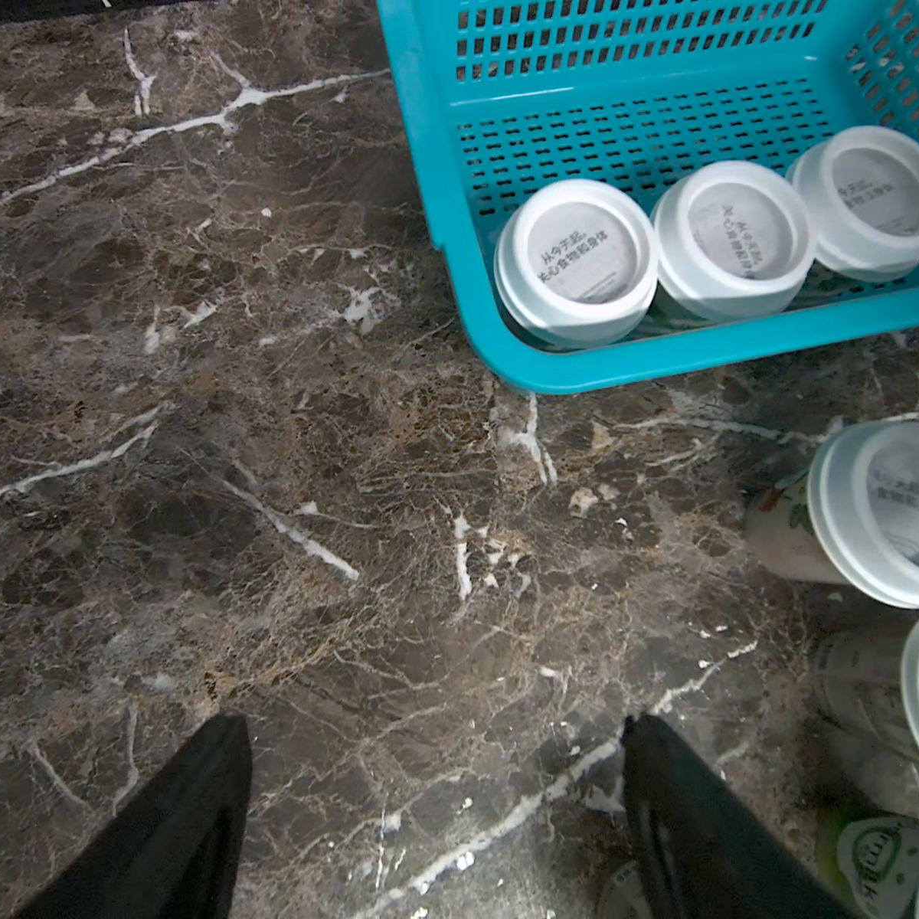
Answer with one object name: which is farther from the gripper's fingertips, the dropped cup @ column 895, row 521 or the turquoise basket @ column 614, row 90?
the turquoise basket

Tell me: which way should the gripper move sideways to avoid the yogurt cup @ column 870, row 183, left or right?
left

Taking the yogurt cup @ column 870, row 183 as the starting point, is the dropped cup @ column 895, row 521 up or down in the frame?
down

